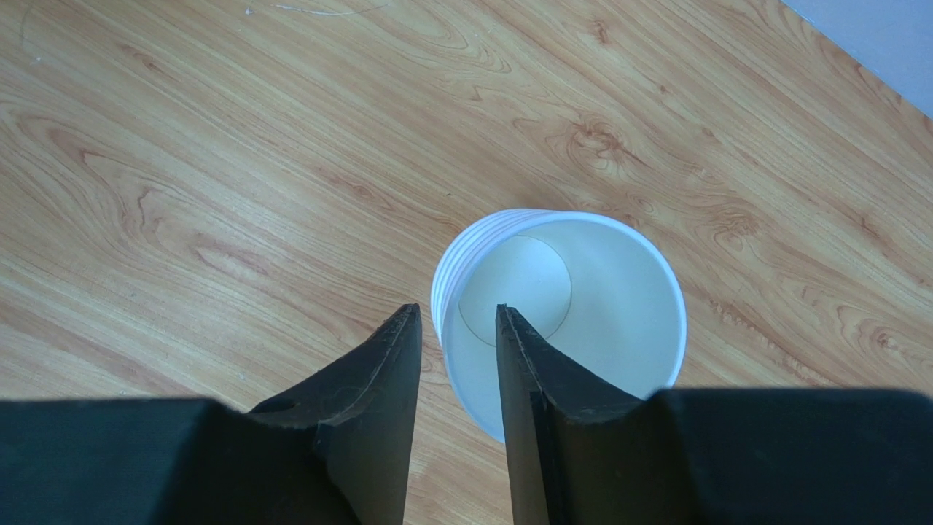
Measured against the claw, the paper cup at pixel (565, 265) lies right.
Seen from the camera, the paper cup at pixel (565, 265) lies at a depth of 0.27 m.
